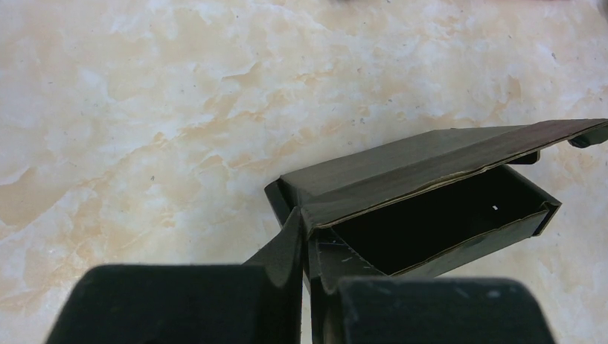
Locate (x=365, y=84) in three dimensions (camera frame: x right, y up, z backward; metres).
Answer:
(0.045, 0.064, -0.234)

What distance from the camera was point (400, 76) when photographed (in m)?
0.241

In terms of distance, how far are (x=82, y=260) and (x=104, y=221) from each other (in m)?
0.023

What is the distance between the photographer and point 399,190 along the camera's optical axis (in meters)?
0.124

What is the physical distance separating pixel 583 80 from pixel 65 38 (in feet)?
1.316

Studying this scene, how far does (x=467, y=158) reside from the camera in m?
0.141

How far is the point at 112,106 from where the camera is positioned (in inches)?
7.81

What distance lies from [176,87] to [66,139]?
0.231 feet

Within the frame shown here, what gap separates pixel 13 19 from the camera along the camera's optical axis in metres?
0.197

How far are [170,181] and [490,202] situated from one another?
18.2cm

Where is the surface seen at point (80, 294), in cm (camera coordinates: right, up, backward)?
(-2.3, -1.2, -3.3)

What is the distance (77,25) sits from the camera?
203 millimetres

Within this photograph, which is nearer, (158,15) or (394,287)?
(394,287)

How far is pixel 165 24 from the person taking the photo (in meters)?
0.214

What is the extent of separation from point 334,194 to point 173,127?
0.121 m

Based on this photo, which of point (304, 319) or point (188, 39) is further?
point (188, 39)

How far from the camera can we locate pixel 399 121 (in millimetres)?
234

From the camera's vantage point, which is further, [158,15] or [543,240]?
[543,240]

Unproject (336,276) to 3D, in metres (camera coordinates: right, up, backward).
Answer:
(0.008, -0.024, -0.075)

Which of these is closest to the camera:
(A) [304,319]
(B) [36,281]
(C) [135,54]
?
(A) [304,319]

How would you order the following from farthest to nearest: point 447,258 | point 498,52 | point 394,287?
point 498,52 → point 447,258 → point 394,287

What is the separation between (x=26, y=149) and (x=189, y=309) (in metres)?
0.216

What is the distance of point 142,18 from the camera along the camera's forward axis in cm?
21.2
